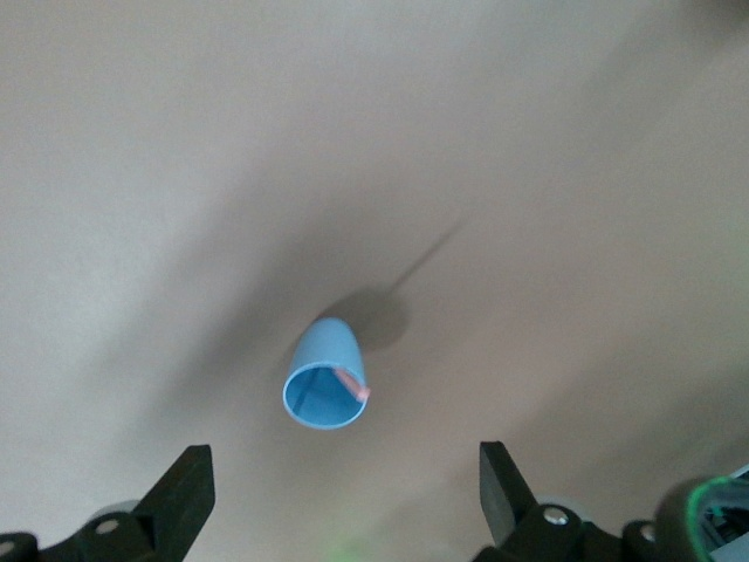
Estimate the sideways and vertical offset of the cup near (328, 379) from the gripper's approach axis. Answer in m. Move 0.038 m to the left and 0.079 m down.
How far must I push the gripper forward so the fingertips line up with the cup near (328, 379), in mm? Around 308 mm forward.
